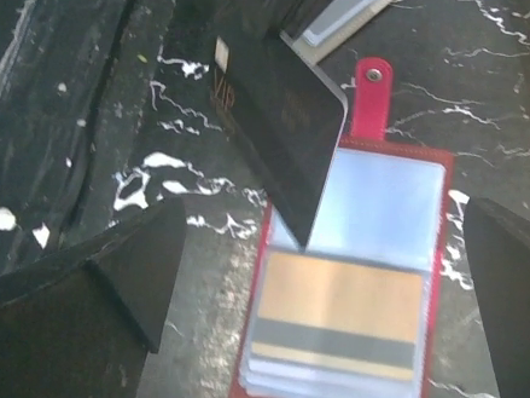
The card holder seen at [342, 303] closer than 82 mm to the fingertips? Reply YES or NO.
NO
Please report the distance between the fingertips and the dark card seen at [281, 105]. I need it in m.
It's 0.032 m.
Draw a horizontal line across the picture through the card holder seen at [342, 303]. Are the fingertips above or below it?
The fingertips appear above the card holder seen at [342, 303] in the picture.
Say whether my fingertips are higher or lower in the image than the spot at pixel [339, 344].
The fingertips are higher in the image.
